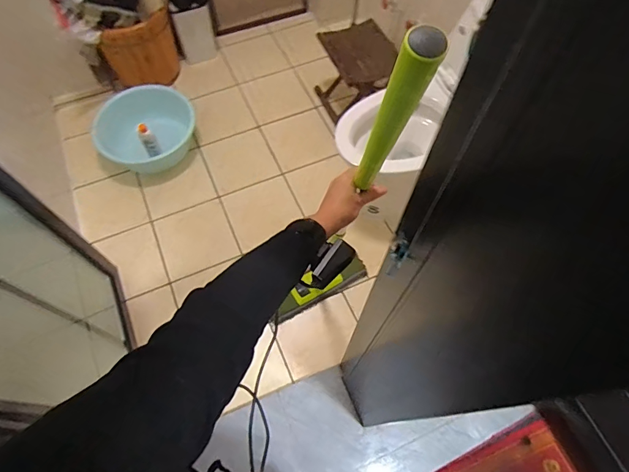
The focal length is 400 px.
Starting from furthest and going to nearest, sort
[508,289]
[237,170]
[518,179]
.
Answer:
[237,170] > [508,289] > [518,179]

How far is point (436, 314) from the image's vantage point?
1338 mm

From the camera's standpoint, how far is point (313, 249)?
53.0 centimetres

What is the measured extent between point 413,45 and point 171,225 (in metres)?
1.443

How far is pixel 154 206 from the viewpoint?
63.84 inches

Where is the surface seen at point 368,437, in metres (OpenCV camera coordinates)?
(0.170, 0.644, 1.299)

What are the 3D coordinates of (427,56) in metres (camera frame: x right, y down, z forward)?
(0.094, -0.150, 0.342)

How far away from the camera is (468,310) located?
1296 millimetres

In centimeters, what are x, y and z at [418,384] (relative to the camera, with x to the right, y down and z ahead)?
(33.3, 48.0, 132.2)

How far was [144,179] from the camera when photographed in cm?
164.6

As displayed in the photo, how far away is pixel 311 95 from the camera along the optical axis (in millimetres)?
1936

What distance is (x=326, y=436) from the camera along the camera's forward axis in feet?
4.267

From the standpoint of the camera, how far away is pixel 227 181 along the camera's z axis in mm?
1727

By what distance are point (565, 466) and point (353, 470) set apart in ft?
2.106

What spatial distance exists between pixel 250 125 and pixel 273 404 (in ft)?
3.924

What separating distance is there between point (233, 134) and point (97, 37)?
0.637 meters

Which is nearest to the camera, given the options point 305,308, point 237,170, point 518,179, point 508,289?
point 518,179

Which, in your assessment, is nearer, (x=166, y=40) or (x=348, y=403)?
(x=348, y=403)

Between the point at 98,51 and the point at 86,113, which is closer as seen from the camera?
the point at 98,51

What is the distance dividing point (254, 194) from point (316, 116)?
50.8cm

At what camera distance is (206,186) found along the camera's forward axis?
5.556 ft

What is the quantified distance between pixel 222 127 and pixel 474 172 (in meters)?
1.141

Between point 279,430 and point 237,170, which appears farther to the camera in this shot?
point 237,170
